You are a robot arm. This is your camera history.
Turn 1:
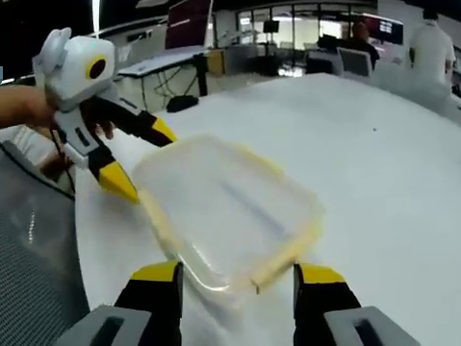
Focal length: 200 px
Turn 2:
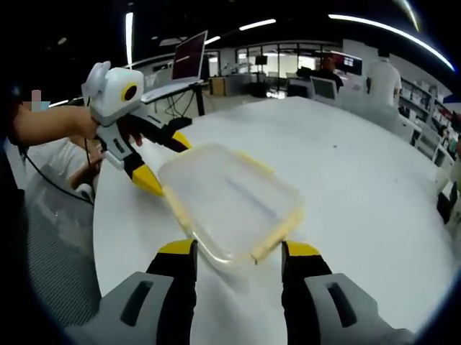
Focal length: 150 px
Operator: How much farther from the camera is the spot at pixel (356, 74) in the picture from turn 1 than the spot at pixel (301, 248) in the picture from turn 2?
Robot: 158cm
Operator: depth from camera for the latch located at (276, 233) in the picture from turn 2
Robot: 11cm
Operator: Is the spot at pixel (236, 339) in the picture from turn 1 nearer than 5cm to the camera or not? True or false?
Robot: False
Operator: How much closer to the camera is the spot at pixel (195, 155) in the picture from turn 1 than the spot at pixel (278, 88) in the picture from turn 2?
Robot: 413cm
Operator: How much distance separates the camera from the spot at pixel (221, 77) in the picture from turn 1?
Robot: 452cm
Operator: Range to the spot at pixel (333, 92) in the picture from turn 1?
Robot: 63cm
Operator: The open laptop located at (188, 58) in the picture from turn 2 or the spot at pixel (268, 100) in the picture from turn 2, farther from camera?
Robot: The spot at pixel (268, 100) in the picture from turn 2
